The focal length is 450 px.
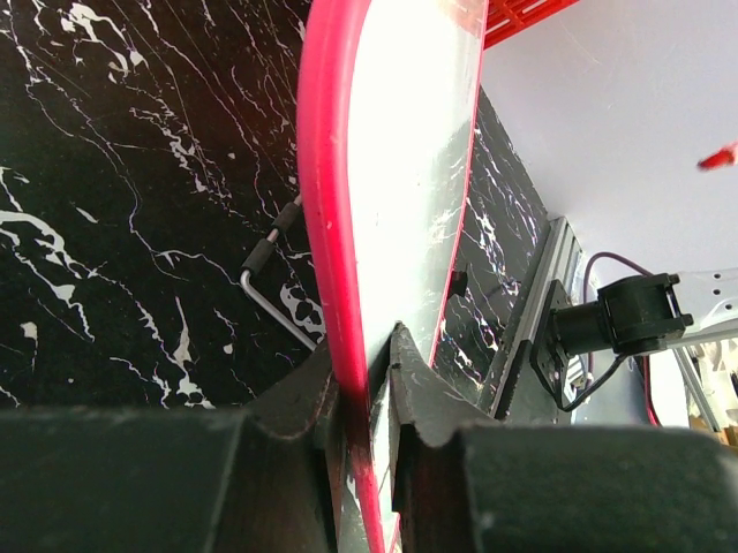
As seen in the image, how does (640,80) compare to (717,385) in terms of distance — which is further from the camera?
(717,385)

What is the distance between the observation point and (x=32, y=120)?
20.7cm

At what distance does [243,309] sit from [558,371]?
0.43m

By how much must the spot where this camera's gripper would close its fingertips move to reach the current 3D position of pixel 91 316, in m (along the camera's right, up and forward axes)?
(-0.124, 0.003, 0.051)

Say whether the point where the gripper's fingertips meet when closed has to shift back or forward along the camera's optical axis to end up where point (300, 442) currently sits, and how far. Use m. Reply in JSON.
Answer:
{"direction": "back", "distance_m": 0.089}

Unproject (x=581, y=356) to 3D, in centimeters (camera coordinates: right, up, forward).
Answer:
(30.0, -10.8, 63.6)

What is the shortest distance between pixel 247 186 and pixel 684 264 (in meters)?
0.81

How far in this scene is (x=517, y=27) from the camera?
502mm

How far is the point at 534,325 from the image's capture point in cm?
57.0

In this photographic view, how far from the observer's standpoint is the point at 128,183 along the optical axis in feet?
0.76

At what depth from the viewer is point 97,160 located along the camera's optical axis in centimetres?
22.3

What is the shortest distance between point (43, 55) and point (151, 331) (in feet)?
0.48

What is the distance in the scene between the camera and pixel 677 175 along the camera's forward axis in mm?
716

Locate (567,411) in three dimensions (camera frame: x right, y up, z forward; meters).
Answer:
(0.244, -0.163, 0.553)

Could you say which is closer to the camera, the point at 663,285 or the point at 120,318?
the point at 120,318

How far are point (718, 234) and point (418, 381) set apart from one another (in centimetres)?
86.8

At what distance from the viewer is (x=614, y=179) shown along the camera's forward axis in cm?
75.7

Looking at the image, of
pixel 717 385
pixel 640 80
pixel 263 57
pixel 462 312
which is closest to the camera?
pixel 263 57

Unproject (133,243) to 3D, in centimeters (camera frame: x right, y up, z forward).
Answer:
(-11.9, 1.9, 22.4)

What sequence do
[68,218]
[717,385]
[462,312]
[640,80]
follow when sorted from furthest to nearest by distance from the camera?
[717,385], [640,80], [462,312], [68,218]

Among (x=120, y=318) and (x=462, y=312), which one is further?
(x=462, y=312)

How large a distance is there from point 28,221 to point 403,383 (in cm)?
18.9

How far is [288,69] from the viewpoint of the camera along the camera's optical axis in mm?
359

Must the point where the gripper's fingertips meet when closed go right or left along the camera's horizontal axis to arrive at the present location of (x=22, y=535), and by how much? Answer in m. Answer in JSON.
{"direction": "left", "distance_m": 0.021}

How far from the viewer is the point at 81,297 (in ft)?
0.66

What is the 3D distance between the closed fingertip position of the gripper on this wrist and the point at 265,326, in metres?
0.13

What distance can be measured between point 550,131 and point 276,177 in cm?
60.1
